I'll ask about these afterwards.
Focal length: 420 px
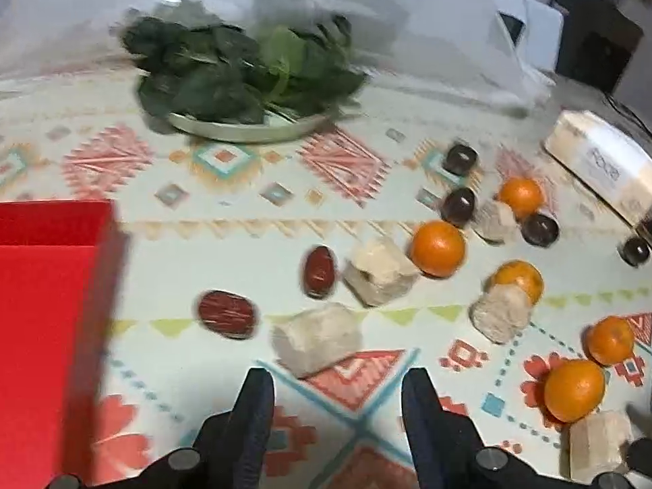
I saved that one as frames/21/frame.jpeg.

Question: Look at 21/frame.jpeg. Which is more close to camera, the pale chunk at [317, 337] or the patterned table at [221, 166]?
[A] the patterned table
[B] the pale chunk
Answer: [B]

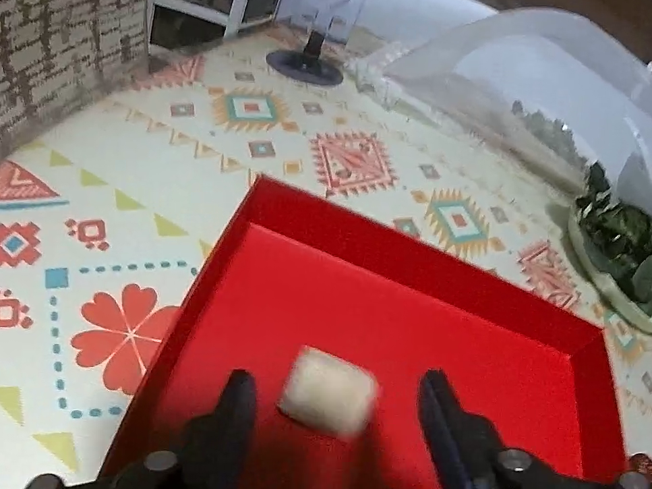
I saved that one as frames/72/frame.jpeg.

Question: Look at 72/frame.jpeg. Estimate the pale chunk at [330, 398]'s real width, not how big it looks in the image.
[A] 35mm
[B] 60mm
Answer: [A]

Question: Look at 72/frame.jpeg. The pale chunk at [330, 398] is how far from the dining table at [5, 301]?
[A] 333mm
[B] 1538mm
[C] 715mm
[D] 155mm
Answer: [D]

